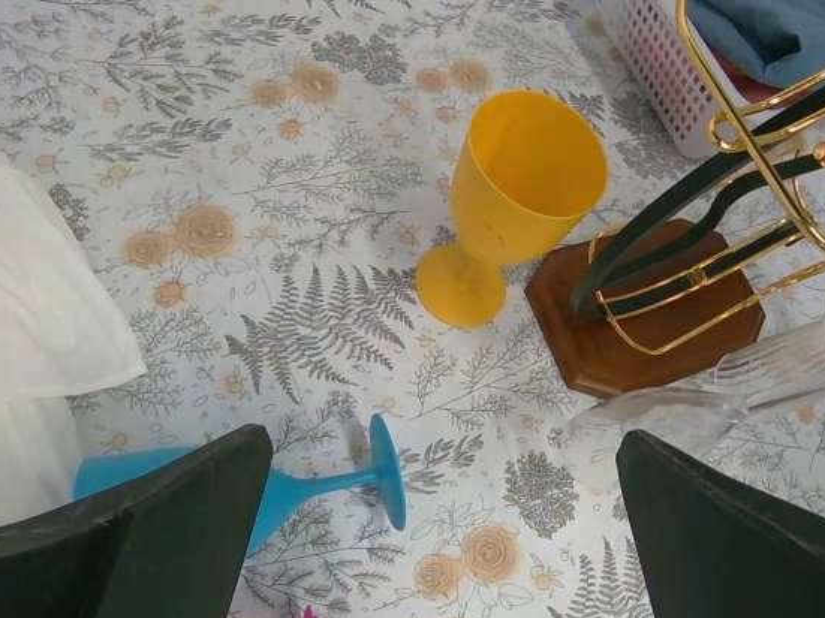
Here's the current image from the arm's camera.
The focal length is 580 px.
Query: Suppose someone nudged the yellow goblet closer to the gripper. In the camera's view, would it shift right or left?
A: right
B: left
Result: B
Query: Should someone push the yellow goblet leftward, as the camera sees it, to bring it within the gripper's reach?
A: no
B: yes
Result: B
